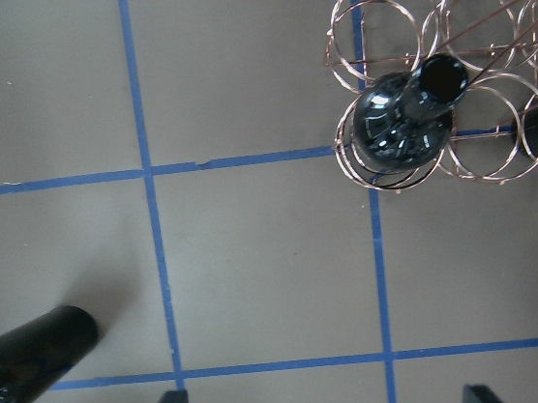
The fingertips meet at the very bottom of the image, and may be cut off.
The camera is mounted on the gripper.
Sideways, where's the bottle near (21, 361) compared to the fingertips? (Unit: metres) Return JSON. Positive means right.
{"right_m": -0.247}
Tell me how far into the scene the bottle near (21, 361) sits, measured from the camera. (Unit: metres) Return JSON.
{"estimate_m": 0.390}
